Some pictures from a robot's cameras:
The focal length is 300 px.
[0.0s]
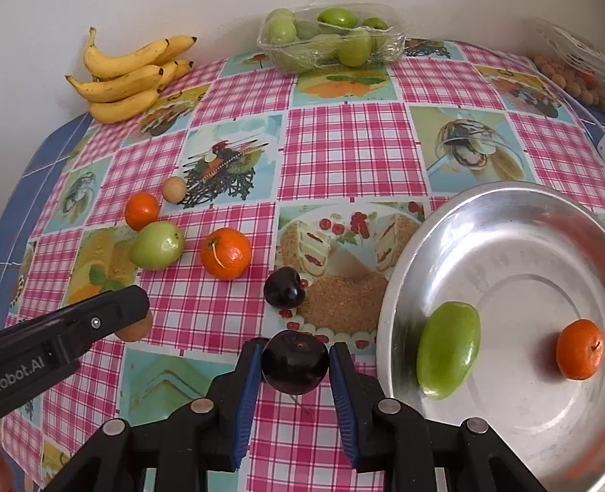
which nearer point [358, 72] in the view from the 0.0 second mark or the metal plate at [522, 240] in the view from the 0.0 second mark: The metal plate at [522, 240] in the view from the 0.0 second mark.
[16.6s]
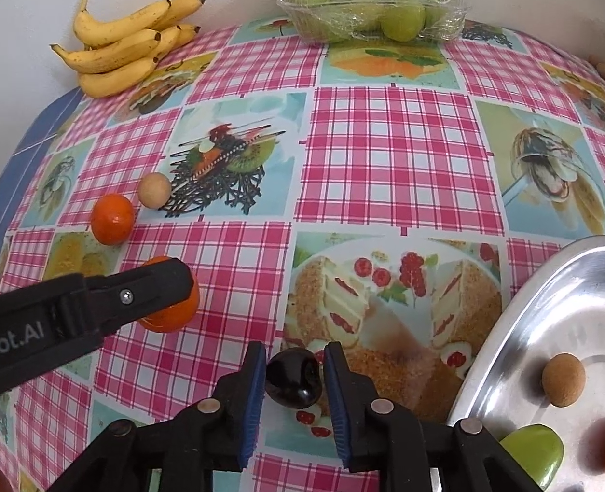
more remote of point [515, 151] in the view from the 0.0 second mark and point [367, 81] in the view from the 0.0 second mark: Point [367, 81] in the view from the 0.0 second mark.
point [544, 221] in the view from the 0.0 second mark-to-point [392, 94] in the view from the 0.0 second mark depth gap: 11.0cm.
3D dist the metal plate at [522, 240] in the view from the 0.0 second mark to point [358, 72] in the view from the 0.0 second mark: 26.7cm.
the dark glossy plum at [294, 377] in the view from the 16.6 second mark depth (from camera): 11.1cm.
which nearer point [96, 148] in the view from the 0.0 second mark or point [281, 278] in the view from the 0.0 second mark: Point [281, 278] in the view from the 0.0 second mark.
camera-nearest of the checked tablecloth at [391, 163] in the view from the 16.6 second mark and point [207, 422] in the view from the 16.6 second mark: Point [207, 422] in the view from the 16.6 second mark.
